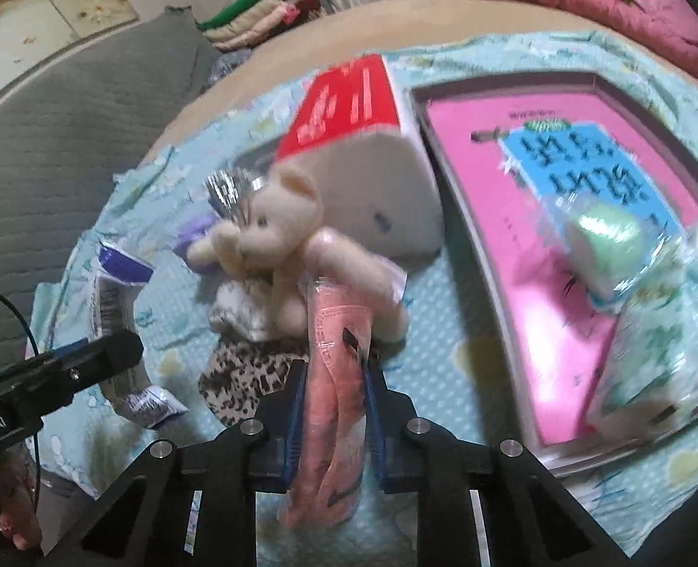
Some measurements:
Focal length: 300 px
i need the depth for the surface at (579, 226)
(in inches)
4.2 in.
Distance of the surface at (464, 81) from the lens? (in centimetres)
22.8 cm.
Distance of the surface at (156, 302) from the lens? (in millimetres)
258 mm.
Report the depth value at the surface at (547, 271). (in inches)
5.4 in.
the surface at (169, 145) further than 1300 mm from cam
Nope.
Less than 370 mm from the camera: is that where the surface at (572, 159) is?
Yep.
